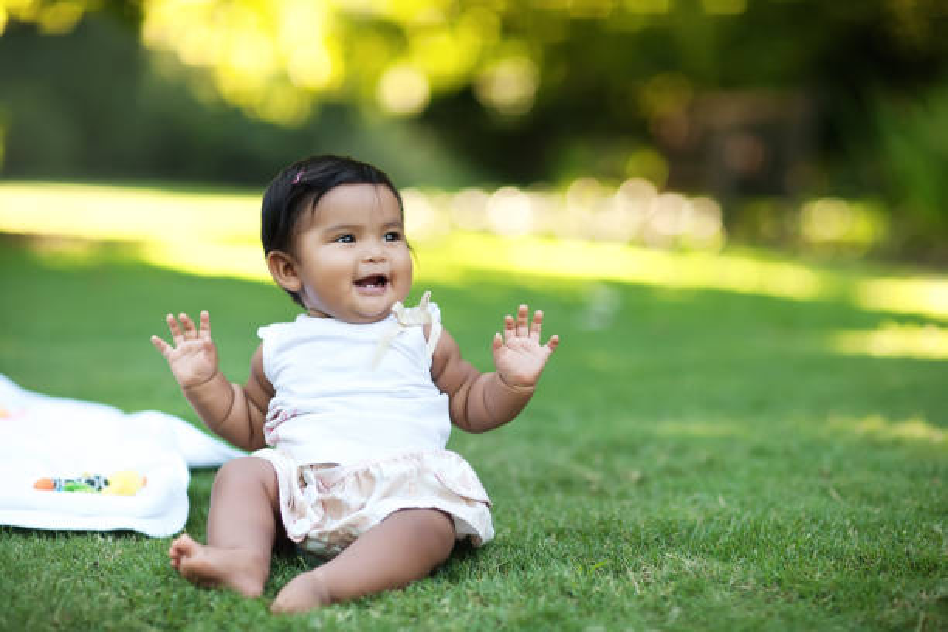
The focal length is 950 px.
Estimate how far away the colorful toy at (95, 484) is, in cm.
237.5
